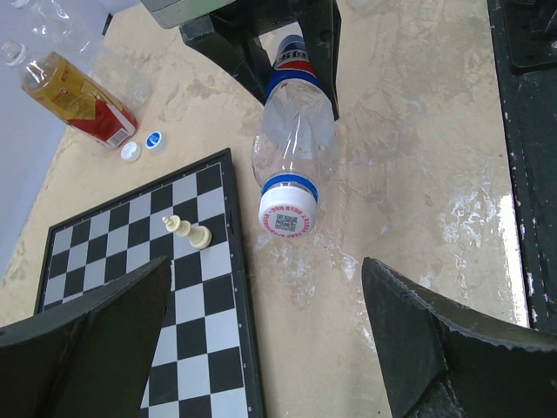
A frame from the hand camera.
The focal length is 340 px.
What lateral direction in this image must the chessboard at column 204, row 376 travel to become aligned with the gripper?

Right.

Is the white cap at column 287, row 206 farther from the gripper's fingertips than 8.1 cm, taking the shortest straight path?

Nope.

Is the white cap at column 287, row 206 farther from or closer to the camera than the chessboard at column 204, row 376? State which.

Closer.

